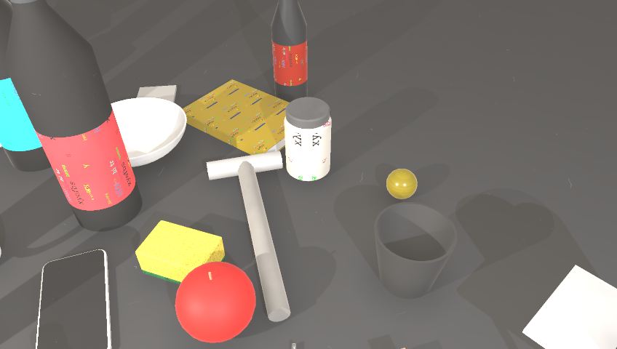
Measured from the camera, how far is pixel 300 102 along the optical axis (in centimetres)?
66.5

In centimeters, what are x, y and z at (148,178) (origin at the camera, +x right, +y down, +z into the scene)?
(-23.9, 0.6, 71.5)

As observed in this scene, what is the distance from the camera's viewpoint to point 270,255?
1.870ft

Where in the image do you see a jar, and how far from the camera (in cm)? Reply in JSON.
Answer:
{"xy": [308, 138], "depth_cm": 64.8}

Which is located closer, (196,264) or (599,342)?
(599,342)

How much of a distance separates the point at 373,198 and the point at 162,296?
1.012 ft

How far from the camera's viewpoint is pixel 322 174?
2.298 ft

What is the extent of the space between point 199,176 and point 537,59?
2.409ft

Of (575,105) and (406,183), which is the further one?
(575,105)

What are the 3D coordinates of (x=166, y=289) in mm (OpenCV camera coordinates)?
(-168, 136, 564)

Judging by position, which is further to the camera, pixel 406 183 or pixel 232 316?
pixel 406 183

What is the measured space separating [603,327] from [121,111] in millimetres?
728

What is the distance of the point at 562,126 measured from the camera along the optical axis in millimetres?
807

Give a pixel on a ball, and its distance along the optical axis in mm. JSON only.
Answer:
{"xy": [401, 183], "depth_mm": 649}

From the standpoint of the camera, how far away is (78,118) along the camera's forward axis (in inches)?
20.68

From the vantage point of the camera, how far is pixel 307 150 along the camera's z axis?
0.662 metres

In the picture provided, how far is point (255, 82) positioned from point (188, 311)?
1.818 feet

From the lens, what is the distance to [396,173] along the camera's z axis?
0.657m

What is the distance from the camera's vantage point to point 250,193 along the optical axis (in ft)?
2.138
